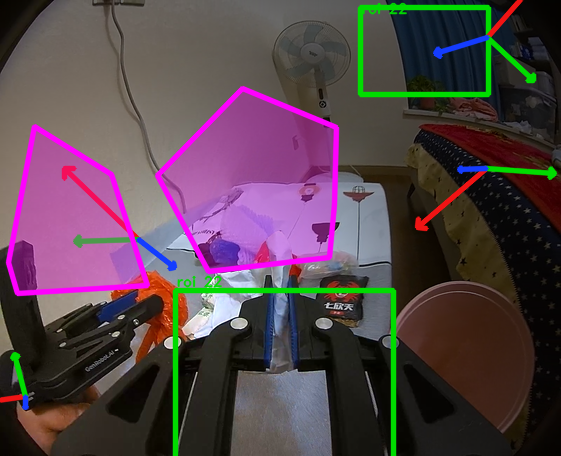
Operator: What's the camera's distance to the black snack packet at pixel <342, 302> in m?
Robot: Roughly 0.261 m.
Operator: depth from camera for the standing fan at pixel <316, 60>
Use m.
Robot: Roughly 0.893 m.
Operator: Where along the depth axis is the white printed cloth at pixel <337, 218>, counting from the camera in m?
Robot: Roughly 0.443 m.
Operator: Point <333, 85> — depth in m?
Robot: Roughly 1.206 m.
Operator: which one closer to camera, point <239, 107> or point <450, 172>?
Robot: Point <450, 172>.
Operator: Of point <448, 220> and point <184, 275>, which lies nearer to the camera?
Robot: Point <184, 275>.
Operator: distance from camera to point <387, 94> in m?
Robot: Roughly 1.124 m.
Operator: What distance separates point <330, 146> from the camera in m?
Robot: Roughly 1.292 m.
